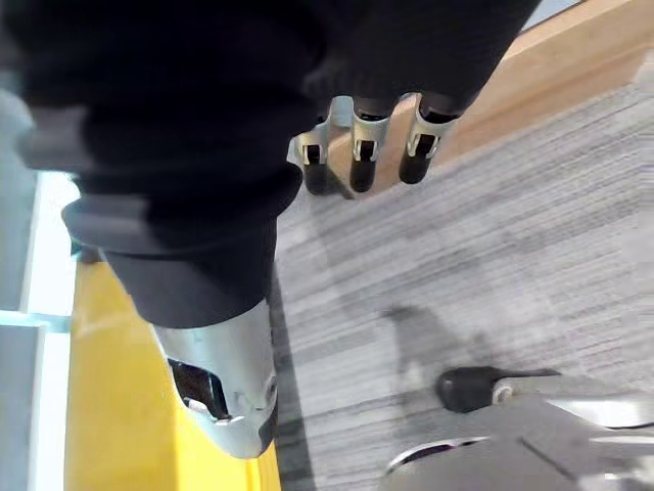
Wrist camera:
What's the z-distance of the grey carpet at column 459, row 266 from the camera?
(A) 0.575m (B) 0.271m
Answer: (A)
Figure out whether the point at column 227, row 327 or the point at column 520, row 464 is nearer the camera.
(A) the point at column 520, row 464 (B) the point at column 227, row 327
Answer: (B)
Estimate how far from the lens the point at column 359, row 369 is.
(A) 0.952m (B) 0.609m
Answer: (B)
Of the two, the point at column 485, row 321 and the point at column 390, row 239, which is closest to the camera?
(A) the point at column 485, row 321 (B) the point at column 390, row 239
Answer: (A)
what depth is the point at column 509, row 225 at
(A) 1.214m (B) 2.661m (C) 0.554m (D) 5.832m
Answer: (C)
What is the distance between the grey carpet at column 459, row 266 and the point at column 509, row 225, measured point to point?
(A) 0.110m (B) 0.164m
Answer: (A)
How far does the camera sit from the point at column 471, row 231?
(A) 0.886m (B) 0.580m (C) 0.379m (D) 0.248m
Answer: (B)
